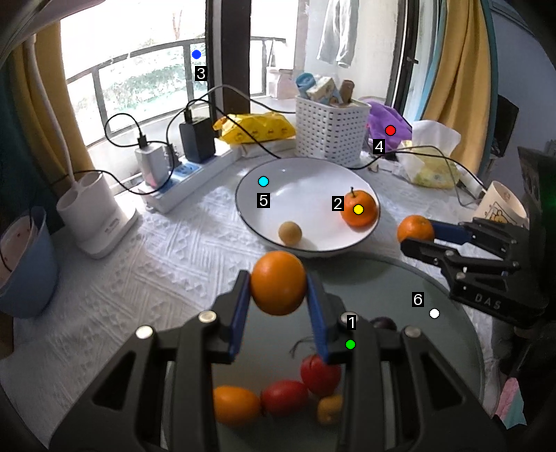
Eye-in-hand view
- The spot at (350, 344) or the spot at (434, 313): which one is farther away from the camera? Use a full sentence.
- In terms of distance to the camera, between the spot at (350, 344) and the spot at (434, 313) the larger belongs to the spot at (434, 313).
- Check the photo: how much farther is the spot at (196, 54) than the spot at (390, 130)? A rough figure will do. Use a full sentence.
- Measured from the camera, the spot at (196, 54) sits behind the spot at (390, 130) by 842 mm.
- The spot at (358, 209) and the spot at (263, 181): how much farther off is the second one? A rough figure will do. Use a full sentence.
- The distance from the camera to the spot at (263, 181) exceeds that to the spot at (358, 209) by 65 mm.
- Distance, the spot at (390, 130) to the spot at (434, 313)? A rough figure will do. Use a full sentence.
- The spot at (390, 130) and the spot at (434, 313) are 387 mm apart.
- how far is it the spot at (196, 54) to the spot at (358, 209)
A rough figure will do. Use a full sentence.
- Going straight from the spot at (196, 54) to the spot at (358, 209) covers 1856 mm.
